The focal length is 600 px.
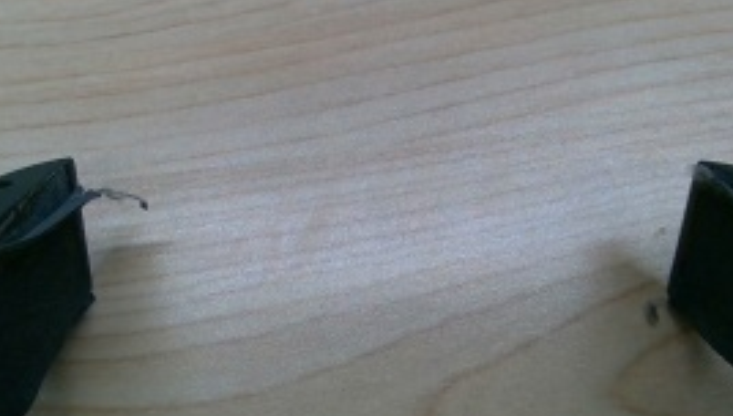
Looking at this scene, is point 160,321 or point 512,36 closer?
point 160,321

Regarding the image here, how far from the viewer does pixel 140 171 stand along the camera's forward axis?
0.104 meters

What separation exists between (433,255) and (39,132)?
2.95 inches

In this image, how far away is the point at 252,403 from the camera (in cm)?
9.4

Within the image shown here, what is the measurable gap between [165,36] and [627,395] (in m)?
0.103

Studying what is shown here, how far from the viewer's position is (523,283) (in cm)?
10.3

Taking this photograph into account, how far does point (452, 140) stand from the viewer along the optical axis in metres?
0.110

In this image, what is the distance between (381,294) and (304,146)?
0.097ft

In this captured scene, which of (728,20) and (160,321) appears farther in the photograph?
(728,20)

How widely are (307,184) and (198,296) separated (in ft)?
0.088

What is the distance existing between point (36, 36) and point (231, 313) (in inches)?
2.67

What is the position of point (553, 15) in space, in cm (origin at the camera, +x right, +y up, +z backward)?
(3.7, 3.9, -12.0)

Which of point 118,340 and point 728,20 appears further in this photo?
point 728,20

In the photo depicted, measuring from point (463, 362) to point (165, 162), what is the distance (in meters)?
0.062

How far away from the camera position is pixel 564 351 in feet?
0.328

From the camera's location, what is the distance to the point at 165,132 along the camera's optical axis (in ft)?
0.349

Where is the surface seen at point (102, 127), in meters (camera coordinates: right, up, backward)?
(-0.049, 0.015, -0.106)

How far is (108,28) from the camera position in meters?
0.112

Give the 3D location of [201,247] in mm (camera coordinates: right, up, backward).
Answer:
(-29, -7, -101)

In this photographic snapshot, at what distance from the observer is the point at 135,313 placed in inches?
3.81

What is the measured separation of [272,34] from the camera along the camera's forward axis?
0.114 meters
